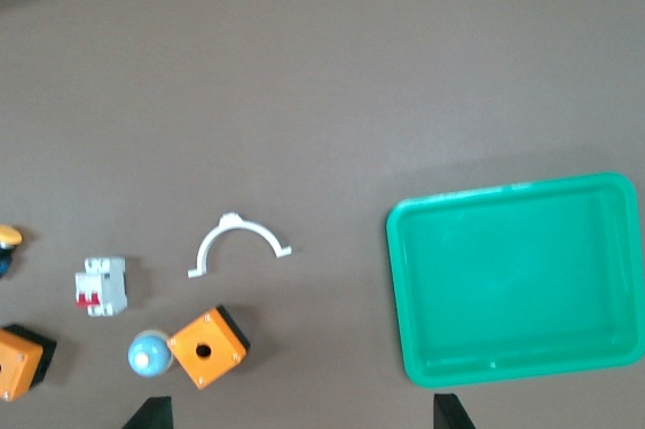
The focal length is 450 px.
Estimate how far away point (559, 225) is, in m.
0.61
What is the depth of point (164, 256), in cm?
64.6
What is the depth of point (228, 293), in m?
0.64
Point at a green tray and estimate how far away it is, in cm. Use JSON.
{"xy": [519, 280], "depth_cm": 62.1}
